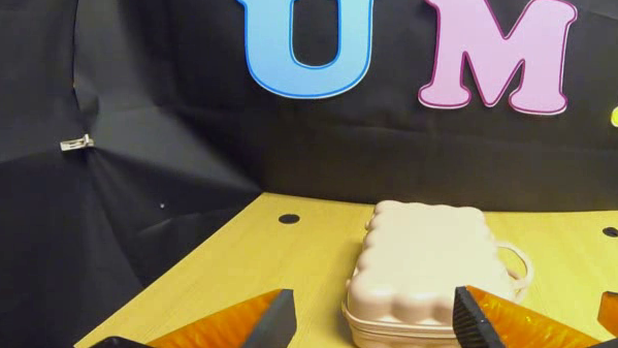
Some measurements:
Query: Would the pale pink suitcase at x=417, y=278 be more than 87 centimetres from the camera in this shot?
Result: No.
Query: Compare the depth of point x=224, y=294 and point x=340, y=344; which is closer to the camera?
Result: Point x=340, y=344.
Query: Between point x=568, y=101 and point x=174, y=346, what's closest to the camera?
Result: Point x=174, y=346.
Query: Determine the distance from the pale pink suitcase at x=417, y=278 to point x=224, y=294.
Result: 35.9 centimetres.
